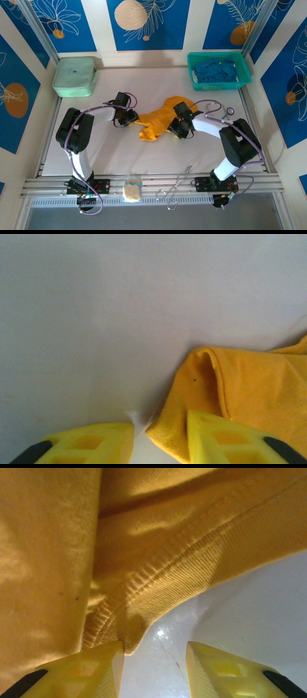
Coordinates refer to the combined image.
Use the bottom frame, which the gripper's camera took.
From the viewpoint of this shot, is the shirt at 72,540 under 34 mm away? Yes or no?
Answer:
No.
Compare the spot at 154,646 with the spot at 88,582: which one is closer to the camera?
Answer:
The spot at 88,582.
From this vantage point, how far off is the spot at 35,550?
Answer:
76 mm.
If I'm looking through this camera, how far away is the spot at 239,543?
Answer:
63 mm.
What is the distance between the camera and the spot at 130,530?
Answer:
74 mm.
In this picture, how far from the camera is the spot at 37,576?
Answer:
81 mm.
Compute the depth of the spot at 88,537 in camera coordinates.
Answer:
72 mm.
